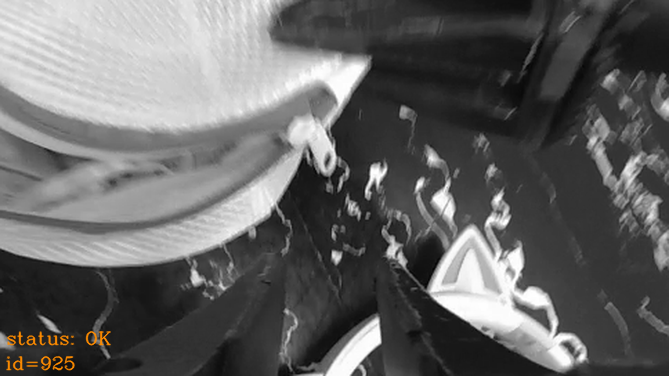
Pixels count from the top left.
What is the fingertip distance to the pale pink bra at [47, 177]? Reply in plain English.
It's 0.093 m.
